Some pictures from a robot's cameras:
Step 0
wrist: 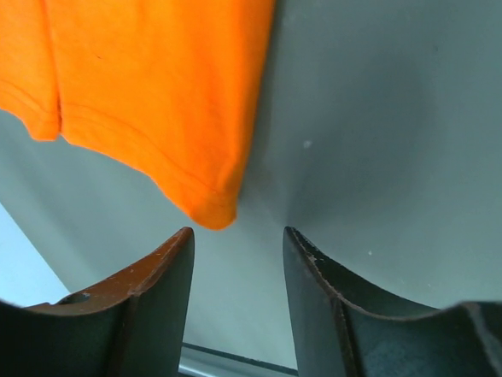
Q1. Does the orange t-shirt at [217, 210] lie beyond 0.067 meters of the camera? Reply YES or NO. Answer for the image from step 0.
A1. YES

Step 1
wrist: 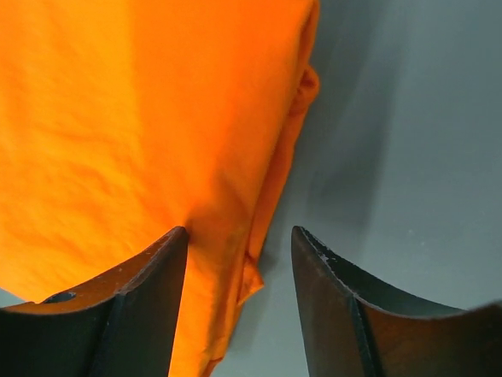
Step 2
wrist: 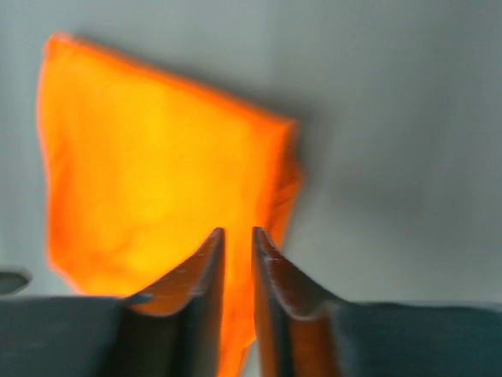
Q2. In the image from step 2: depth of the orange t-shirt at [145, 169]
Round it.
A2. 0.22 meters from the camera.

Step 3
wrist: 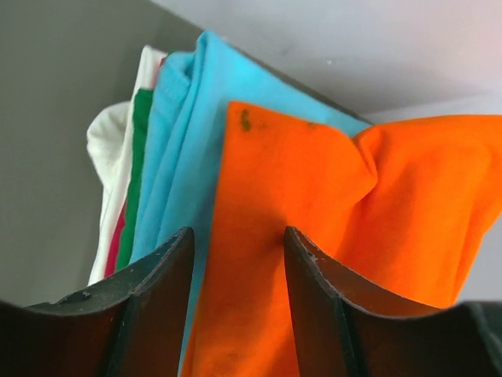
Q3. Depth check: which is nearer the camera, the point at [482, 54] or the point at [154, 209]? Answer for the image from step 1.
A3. The point at [482, 54] is closest.

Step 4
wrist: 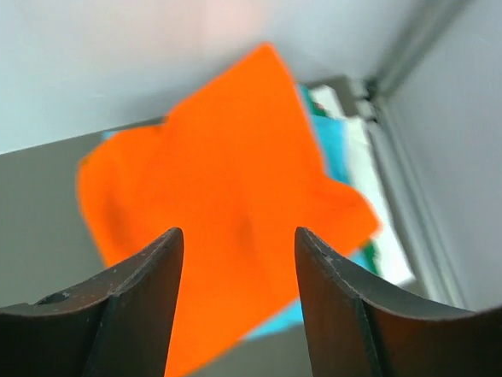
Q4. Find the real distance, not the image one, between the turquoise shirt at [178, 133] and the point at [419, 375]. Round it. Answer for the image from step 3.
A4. It comes to 0.13 meters.

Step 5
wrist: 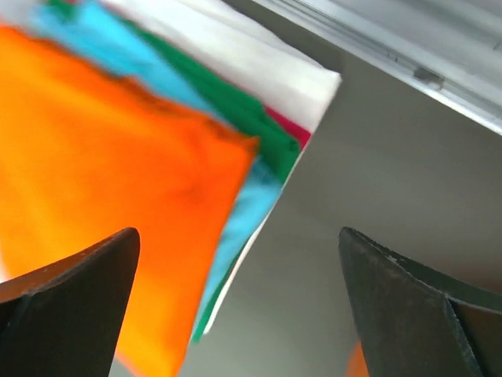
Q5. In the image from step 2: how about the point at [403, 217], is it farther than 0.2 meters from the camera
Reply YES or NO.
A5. NO

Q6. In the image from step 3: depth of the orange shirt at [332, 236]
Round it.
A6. 0.16 meters or so.

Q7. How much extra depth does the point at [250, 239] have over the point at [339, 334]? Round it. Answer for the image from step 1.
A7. About 0.08 meters.

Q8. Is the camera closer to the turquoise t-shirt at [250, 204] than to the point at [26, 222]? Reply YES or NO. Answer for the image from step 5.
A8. YES

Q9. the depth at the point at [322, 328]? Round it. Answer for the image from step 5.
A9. About 0.29 meters.

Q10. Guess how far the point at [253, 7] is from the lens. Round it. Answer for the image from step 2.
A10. Somewhere near 0.17 meters.

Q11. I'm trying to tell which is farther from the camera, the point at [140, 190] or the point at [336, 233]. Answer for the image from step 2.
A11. The point at [140, 190] is more distant.

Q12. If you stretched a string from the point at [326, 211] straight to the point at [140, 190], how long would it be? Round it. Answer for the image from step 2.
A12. That's roughly 0.13 meters.

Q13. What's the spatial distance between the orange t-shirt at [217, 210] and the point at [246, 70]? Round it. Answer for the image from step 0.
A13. About 0.07 meters, straight-line.

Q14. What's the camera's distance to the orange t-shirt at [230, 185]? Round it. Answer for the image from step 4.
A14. About 0.26 meters.

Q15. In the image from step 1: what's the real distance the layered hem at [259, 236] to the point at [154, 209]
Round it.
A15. Looks like 0.05 meters.

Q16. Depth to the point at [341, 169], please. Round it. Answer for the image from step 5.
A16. That's 0.24 meters.

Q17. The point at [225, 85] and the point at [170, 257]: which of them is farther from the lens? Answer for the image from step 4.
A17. Probably the point at [225, 85].

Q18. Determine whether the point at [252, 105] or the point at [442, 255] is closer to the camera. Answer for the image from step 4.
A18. That's the point at [252, 105].

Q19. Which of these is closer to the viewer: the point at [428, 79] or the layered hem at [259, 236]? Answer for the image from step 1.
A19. Going with the point at [428, 79].

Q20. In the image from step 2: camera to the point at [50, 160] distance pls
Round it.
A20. Estimated at 0.28 meters.

